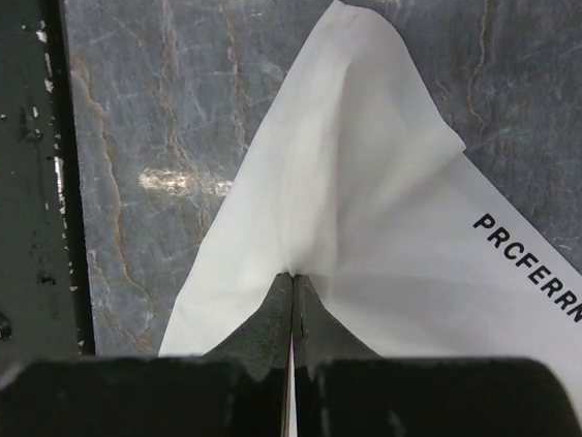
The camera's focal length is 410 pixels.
<question>Who's farther from the camera here, point <530, 319> or point <12, 320>?</question>
<answer>Point <12, 320></answer>
<question>Camera-to-point <581, 117> range (inches)?</question>
<answer>5.6 inches</answer>
<question>Nearer to camera: point <33, 208>, or point <106, 34>?</question>
<answer>Point <106, 34></answer>
<question>For the log: distance between point <12, 320> and point <106, 34> (inches)?</question>
<answer>6.1 inches</answer>
<question>Report the depth value at point <274, 63>. I need it in inches.</question>
<answer>6.1 inches</answer>
<question>I want to know how far point <351, 184> is from the camera. I need it in inches.</question>
<answer>6.3 inches</answer>
<question>Checking: how far is point <351, 184> from point <274, 63> (inches)?</question>
<answer>2.2 inches</answer>
